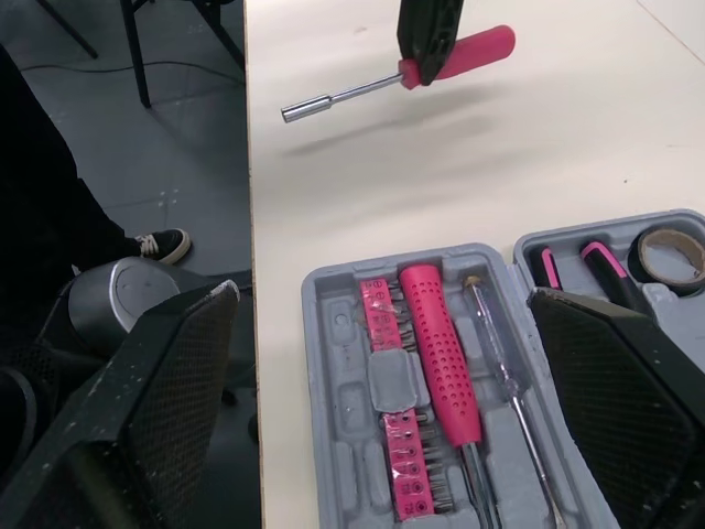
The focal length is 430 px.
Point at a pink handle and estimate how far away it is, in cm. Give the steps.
Pixel: (448, 382)
Edge pixels: (418, 266), (465, 444)
Size in the image = sqrt((465 - 418)**2 + (444 - 266)**2) = 184 px
Actual size ~ 10.0 cm
Distance from the camera = focal length * actual size / size in the image = 430 * 10.0 / 184 = 23.4 cm
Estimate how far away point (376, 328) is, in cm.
23.9
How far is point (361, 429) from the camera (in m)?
0.217
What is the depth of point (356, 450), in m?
0.211
